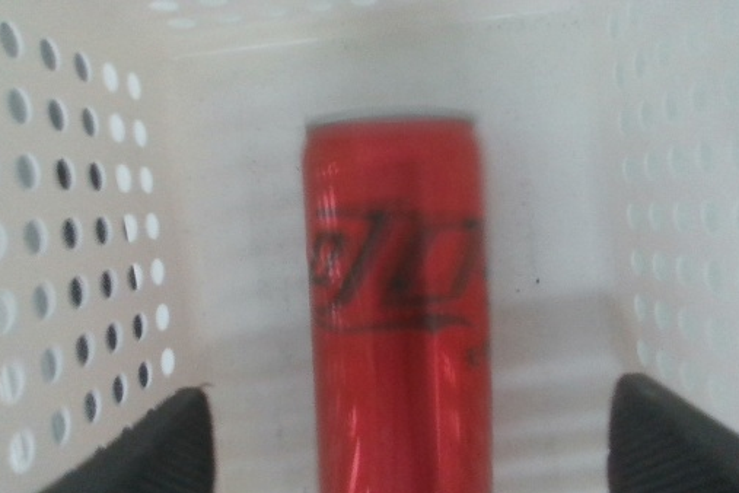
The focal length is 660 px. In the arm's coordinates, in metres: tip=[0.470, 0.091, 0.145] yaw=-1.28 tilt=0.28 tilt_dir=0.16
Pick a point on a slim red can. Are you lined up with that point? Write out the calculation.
Slim red can: at (394, 321)
Where the gripper would land: (395, 355)
Gap right in the image ≈ 0.000 m
Gap up in the image ≈ 0.009 m
Image right, in the arm's axes = (cos(yaw), sin(yaw)) = (cos(-1.28), sin(-1.28)) = (0.287, -0.958)
Image up, in the arm's axes = (-sin(yaw), cos(yaw)) = (0.958, 0.287)
Move = gap right × image right + gap up × image up = 0.000 × (0.287, -0.958) + 0.009 × (0.958, 0.287) = (0.009, 0.003) m
New position = tip + move = (0.470, 0.091) + (0.009, 0.003) = (0.479, 0.094) m
Length of the move = √(0.009² + 0.003²) = 0.009 m
Lined up (within 0.02 m)? 0.009 < 0.02, so yes
